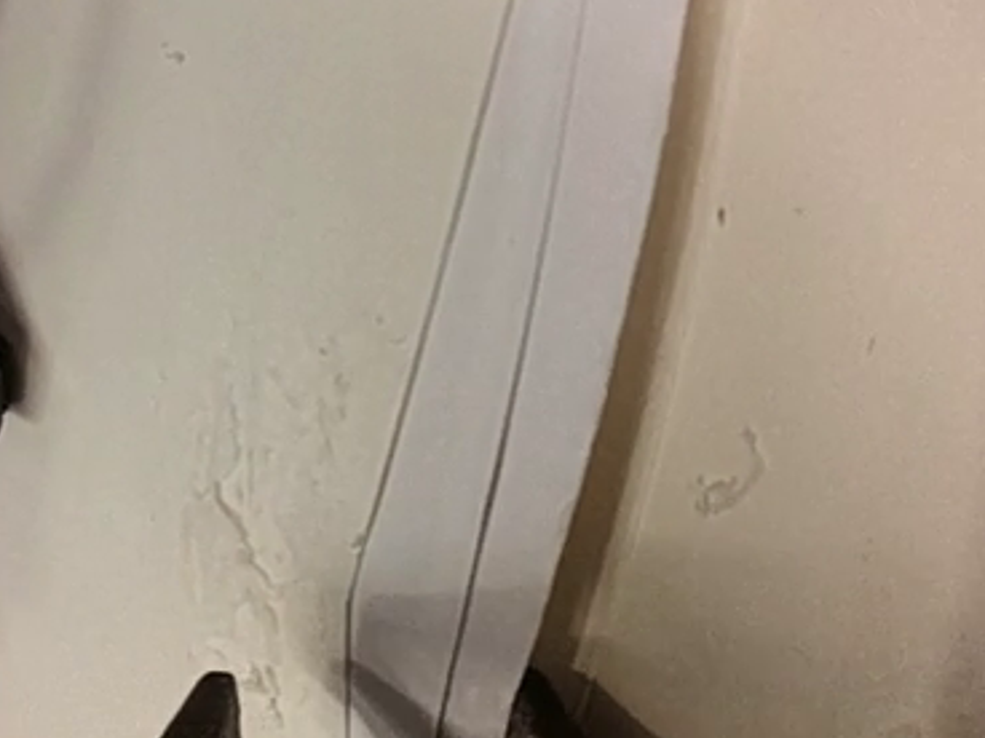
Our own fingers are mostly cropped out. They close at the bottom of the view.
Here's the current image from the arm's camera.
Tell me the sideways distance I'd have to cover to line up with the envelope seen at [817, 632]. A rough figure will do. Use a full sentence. Lining my fingers up with the envelope seen at [817, 632] takes a sideways move of 4 centimetres to the right.
